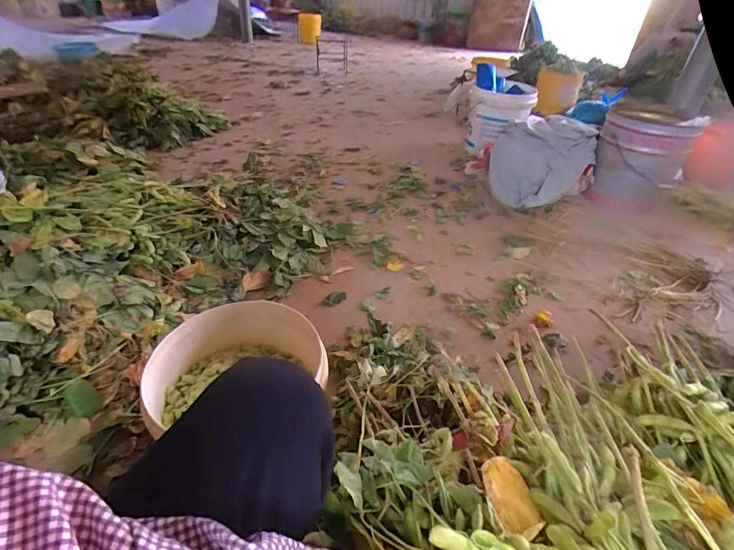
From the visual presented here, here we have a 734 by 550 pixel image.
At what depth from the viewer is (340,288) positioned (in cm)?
102.7

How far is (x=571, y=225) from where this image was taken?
1.33 m

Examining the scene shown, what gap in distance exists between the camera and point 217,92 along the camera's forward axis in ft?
6.67

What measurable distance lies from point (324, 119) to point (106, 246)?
4.760ft

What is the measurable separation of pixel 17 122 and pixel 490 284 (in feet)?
6.36

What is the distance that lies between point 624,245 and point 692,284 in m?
0.22

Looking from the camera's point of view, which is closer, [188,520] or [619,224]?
[188,520]

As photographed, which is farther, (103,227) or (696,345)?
(696,345)

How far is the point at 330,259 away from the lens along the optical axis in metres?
1.11

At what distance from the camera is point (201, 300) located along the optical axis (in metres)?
0.91

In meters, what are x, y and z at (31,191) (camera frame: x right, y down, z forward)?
(-0.673, -0.167, 0.790)

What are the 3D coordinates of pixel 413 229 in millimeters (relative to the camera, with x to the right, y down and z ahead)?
(149, -147, 1270)

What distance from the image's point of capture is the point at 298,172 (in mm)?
1505

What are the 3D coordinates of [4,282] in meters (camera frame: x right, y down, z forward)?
(-0.624, 0.013, 0.678)

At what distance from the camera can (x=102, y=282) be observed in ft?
2.51

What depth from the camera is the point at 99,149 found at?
1.21m

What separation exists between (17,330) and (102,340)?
0.12m

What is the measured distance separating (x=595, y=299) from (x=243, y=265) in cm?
92.5

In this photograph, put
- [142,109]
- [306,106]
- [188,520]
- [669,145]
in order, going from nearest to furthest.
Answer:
1. [188,520]
2. [669,145]
3. [142,109]
4. [306,106]

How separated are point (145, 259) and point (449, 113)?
6.223ft

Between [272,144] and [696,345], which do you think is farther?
[272,144]

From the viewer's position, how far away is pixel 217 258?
0.98 metres

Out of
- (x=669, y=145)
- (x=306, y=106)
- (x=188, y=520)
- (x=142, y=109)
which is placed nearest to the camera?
(x=188, y=520)
